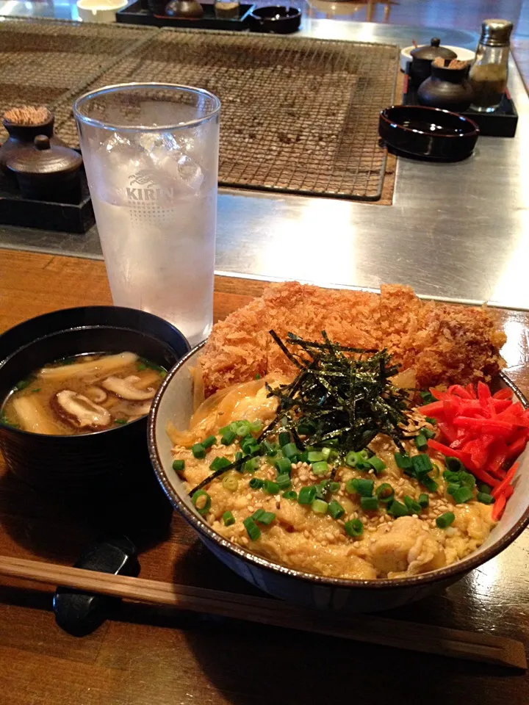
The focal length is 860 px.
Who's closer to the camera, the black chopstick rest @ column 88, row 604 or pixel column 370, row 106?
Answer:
The black chopstick rest @ column 88, row 604
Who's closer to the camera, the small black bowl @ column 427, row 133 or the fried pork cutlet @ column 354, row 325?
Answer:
The fried pork cutlet
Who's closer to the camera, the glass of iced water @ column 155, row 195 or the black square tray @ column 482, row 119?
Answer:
The glass of iced water
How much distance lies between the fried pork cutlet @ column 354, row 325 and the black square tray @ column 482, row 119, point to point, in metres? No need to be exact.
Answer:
0.41 m
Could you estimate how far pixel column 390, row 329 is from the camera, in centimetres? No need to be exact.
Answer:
45 cm
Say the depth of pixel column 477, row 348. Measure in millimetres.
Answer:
432 mm
